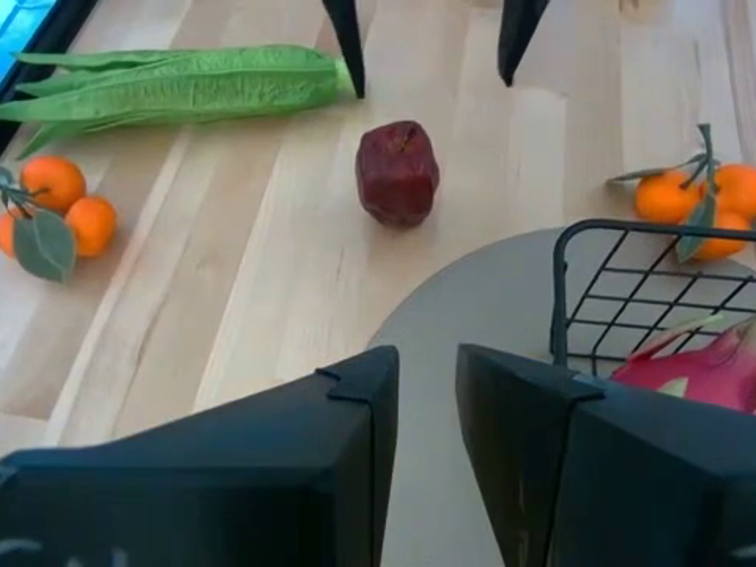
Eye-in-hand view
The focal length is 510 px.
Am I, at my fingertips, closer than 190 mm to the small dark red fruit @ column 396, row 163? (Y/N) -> N
